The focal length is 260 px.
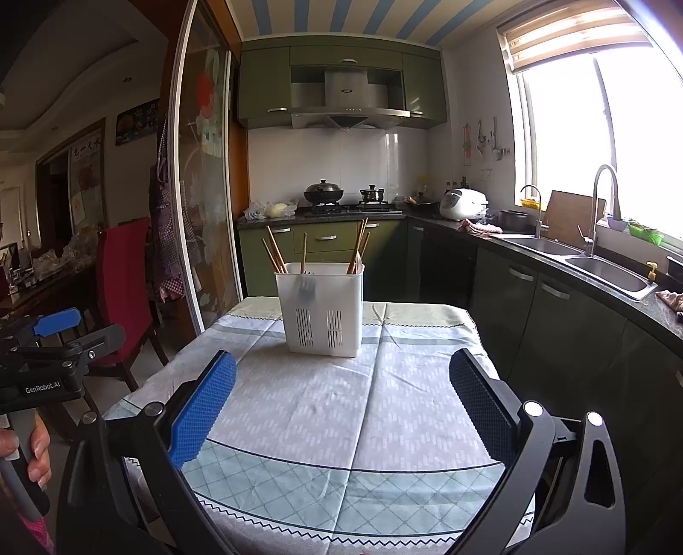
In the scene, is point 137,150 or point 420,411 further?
point 137,150

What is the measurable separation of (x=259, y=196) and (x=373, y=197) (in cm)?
100.1

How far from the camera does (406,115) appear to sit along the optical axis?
1.68m

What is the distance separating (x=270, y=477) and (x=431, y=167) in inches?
101.63

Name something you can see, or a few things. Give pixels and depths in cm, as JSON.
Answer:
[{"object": "cloth-covered table", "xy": [406, 397], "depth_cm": 34.9}, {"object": "red chair", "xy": [124, 281], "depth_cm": 86.4}]

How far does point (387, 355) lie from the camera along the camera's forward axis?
44.6 centimetres

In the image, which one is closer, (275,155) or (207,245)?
(207,245)

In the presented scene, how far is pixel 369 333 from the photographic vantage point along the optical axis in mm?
522

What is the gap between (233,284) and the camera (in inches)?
67.01

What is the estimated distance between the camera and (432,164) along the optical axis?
7.224ft

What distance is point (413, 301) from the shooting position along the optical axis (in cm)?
196.8

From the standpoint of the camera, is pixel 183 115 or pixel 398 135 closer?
pixel 183 115

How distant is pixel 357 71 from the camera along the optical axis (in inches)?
65.09

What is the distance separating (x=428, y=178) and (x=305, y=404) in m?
2.46

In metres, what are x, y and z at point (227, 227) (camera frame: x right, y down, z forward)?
(-0.746, -0.360, 1.621)

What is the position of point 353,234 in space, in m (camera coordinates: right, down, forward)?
(0.102, -0.343, 1.894)

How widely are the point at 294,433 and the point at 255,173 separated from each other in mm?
2278

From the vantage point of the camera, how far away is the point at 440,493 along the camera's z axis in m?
0.20
